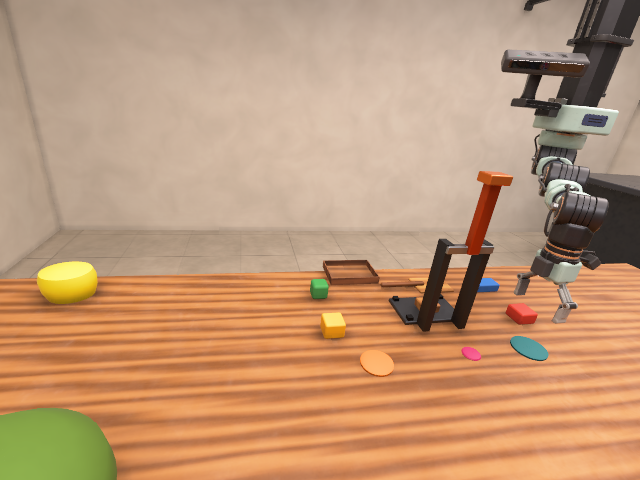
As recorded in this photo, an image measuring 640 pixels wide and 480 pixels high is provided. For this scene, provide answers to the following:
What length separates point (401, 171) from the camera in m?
3.62

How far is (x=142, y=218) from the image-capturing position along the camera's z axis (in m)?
3.23

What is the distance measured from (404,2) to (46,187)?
143.52 inches

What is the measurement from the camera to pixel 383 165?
3.54 metres

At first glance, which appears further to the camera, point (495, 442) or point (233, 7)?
point (233, 7)

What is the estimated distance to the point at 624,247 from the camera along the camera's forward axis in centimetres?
263.3

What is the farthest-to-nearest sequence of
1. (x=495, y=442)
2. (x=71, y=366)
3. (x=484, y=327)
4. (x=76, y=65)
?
(x=76, y=65)
(x=484, y=327)
(x=71, y=366)
(x=495, y=442)

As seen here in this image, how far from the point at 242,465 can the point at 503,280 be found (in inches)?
42.99

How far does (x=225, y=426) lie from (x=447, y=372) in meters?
0.51

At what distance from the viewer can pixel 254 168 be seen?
3.26m

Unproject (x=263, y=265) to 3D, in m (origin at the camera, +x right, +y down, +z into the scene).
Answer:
(-0.500, 0.226, 2.849)

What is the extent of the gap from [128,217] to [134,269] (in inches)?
34.06

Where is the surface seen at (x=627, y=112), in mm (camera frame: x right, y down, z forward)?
(3767, -1562, 3941)

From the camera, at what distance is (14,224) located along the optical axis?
2484 mm

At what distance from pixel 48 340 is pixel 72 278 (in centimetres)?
16.5

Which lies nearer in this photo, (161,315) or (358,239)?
(161,315)

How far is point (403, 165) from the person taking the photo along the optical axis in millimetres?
3596

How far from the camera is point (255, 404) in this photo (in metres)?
0.63

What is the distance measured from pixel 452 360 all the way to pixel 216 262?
236.9cm

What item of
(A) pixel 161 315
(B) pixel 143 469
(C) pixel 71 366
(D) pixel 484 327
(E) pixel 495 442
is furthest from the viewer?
(D) pixel 484 327

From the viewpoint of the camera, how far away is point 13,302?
2.751ft

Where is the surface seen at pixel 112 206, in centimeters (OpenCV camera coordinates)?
(-201.3, -32.5, 312.0)

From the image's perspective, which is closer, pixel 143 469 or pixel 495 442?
pixel 143 469
